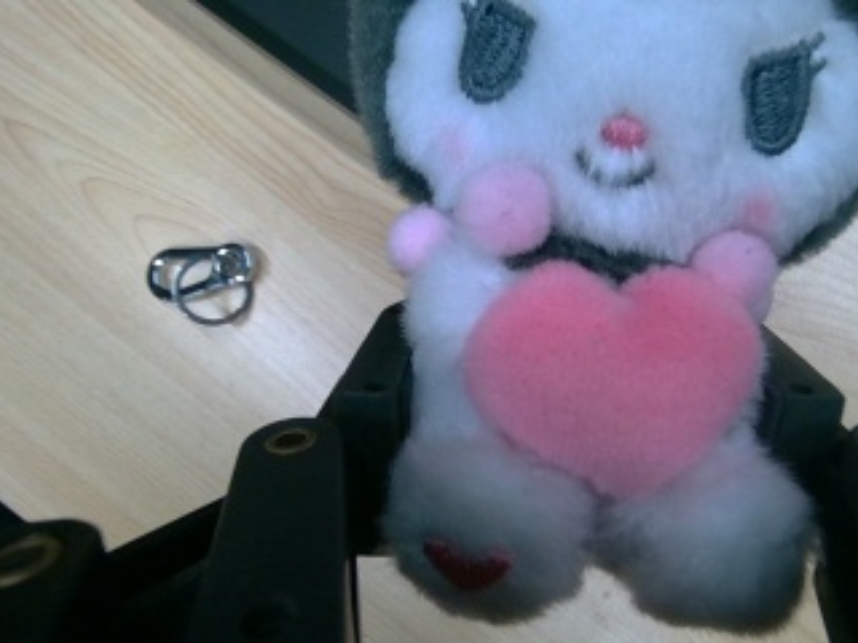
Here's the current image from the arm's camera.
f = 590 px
- the small silver carabiner clip near (229,261) real width: 4 centimeters
- the small silver carabiner clip near (229,261) z distance from camera: 24 centimeters
